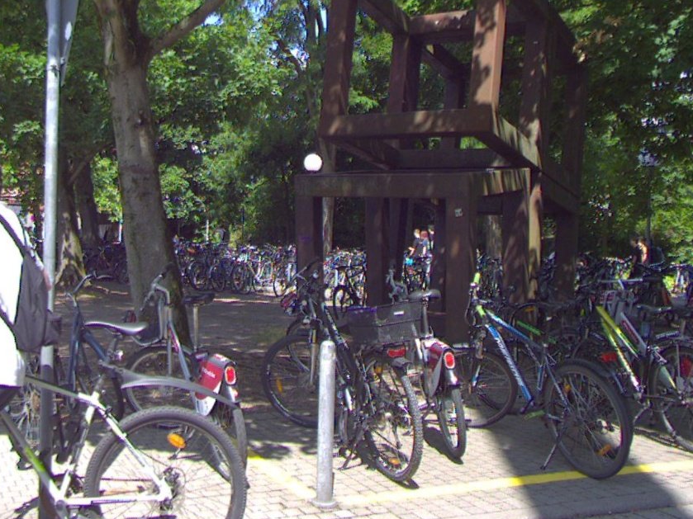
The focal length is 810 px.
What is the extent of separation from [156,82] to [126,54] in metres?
8.55

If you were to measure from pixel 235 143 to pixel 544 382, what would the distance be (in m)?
31.6

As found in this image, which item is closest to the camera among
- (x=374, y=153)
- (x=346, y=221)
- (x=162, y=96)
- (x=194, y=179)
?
(x=374, y=153)

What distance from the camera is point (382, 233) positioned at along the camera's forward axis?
12427mm

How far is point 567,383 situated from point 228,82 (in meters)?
11.3

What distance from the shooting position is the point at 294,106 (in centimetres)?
3213

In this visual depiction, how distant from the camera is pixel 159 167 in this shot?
45.7 meters

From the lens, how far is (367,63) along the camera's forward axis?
33504 millimetres

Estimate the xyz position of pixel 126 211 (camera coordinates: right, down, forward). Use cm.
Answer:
(-207, -43, 747)

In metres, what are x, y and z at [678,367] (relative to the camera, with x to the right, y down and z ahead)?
(2.36, 0.75, 6.57)

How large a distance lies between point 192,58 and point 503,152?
26.5ft

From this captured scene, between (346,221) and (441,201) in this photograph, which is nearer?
(441,201)

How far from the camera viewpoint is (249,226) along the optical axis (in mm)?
43776

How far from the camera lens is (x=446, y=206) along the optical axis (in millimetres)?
9347

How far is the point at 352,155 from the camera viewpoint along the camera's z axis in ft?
37.9

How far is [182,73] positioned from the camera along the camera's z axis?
1613cm

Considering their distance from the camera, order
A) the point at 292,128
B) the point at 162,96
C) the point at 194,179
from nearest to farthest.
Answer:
the point at 162,96 → the point at 292,128 → the point at 194,179

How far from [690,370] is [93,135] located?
13.0 metres

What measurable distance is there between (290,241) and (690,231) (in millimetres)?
24334

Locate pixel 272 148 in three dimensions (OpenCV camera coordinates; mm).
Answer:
(-3395, -4829, 36755)

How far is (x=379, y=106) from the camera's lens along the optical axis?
487 inches

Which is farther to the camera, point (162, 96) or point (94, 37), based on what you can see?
point (162, 96)

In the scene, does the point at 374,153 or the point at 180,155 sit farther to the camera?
the point at 180,155
